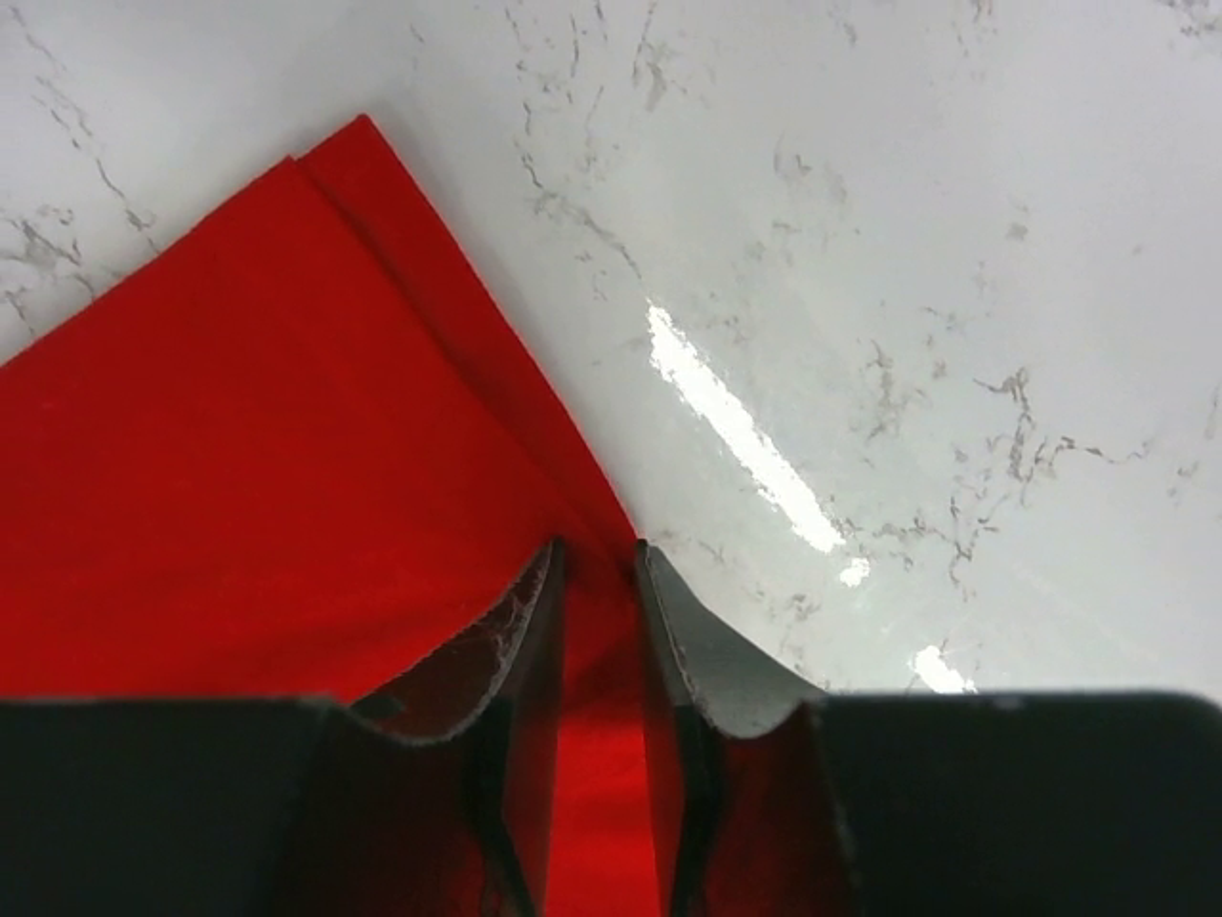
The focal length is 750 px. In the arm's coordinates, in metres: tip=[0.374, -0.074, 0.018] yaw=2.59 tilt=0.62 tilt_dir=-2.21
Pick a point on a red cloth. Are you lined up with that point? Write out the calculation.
Red cloth: pixel (291, 453)
Where the gripper would land, going straight down: (596, 558)
Gap right in the picture ≈ -0.058 m
Gap up in the picture ≈ 0.023 m
Picture right, in the arm's axes = (cos(yaw), sin(yaw)) = (cos(2.59), sin(2.59)) = (-0.852, 0.524)
Picture up, in the arm's axes = (-sin(yaw), cos(yaw)) = (-0.524, -0.852)
Move = gap right × picture right + gap up × picture up = -0.058 × (-0.852, 0.524) + 0.023 × (-0.524, -0.852) = (0.037, -0.050) m
Goal = tip + move = (0.374, -0.074) + (0.037, -0.050) = (0.411, -0.124) m
Distance to move = √(0.037² + (-0.050)²) = 0.062 m
Lined up (within 0.02 m)? 0.062 ≥ 0.02, so no
